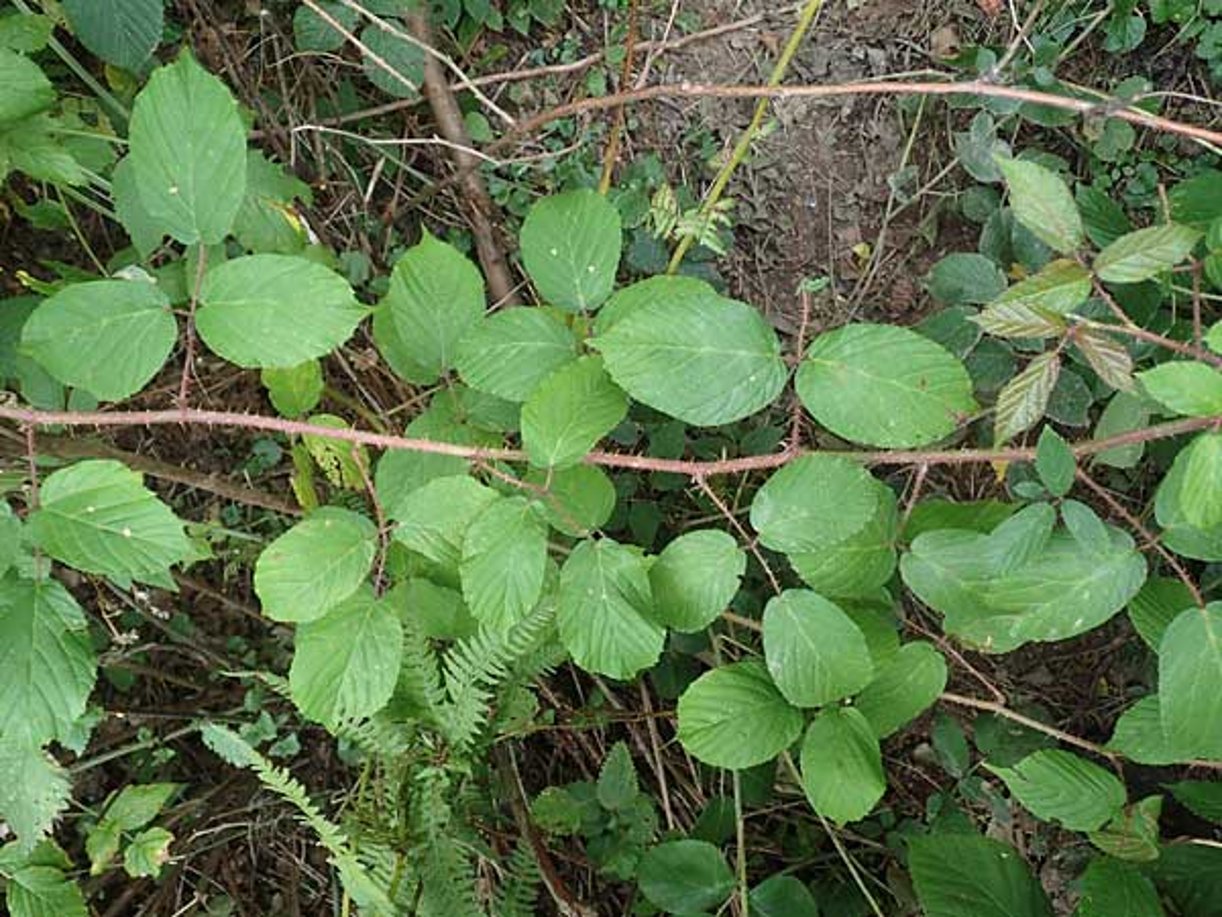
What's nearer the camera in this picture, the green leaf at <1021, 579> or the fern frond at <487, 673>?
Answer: The green leaf
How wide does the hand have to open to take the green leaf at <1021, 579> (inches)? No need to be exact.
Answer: 2 inches
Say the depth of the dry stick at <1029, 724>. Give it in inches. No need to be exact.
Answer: 28 inches
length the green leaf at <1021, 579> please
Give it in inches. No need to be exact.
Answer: 3 inches
